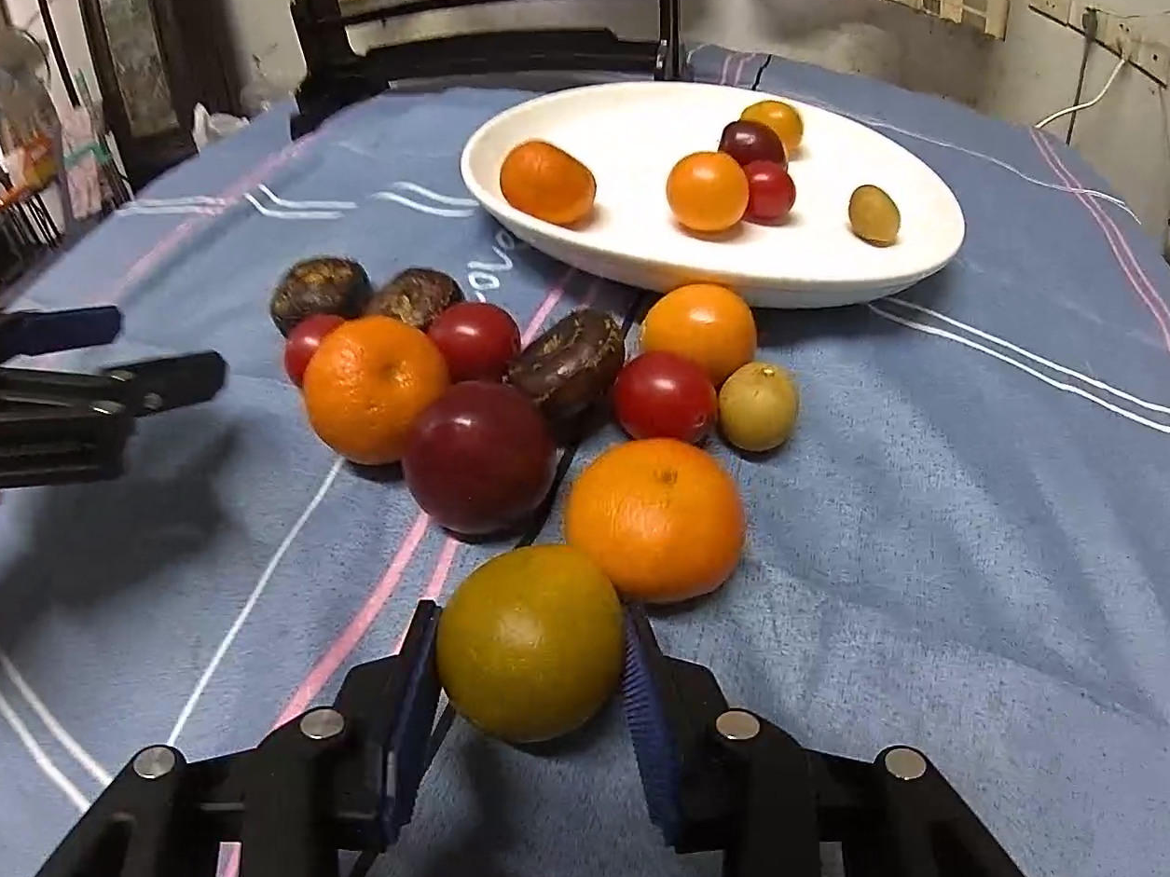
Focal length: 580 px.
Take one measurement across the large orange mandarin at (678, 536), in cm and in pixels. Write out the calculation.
Physical span ≈ 4.1 cm
Opposite edges: (598, 458), (723, 581)
Span in pixels = √((723 − 598)² + (581 − 458)²) = 175 px
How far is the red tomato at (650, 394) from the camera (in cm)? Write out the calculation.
Physical span ≈ 3.0 cm
Opposite edges: (613, 392), (717, 400)
Span in pixels = √((717 − 613)² + (400 − 392)²) = 104 px
Distance = focal length × physical span ÷ span in pixels = 580 × 3.0 ÷ 104 = 16.7 cm
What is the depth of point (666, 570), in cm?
12.0
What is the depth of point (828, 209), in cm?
25.2
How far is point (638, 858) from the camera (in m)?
0.103
